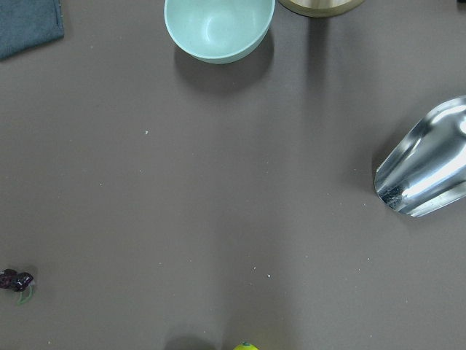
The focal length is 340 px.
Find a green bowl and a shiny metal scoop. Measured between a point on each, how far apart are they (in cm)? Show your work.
Green bowl: pixel (219, 32), depth: about 44.7 cm
Shiny metal scoop: pixel (421, 178), depth: about 37.4 cm
Gap in the image plane: about 29.8 cm
Depth gap = 44.7 - 37.4 = 7.3 cm
Distance = sqrt(gap in the image plane^2 + depth gap^2) = sqrt(29.8^2 + 7.3^2) = 30.7 cm
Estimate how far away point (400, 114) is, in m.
0.405
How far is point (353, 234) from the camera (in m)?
0.400
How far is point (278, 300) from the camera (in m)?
0.408
